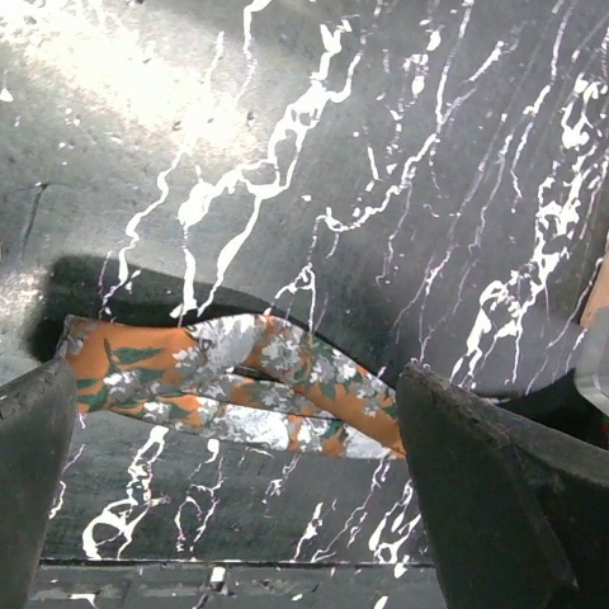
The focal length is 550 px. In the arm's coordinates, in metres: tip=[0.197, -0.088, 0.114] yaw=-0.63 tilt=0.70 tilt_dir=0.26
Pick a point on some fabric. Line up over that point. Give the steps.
Fabric: at (156, 377)
Spot straight below the gripper: (123, 276)
Offset right in the image ≈ 0.008 m
Offset up in the image ≈ -0.043 m
Image right, in the arm's axes = (cos(yaw), sin(yaw)) = (cos(-0.63), sin(-0.63)) = (0.808, -0.589)
Image up, in the arm's axes = (-sin(yaw), cos(yaw)) = (0.589, 0.808)
Move = offset right · image right + offset up · image up = 0.008 · (0.808, -0.589) + (-0.043) · (0.589, 0.808) = (-0.019, -0.039) m
Target = tip + move = (0.197, -0.088) + (-0.019, -0.039) = (0.178, -0.127) m
Distance to move = √((-0.019)² + (-0.039)²) = 0.043 m
Lined up before moving (within 0.02 m)? 0.043 ≥ 0.02, so no
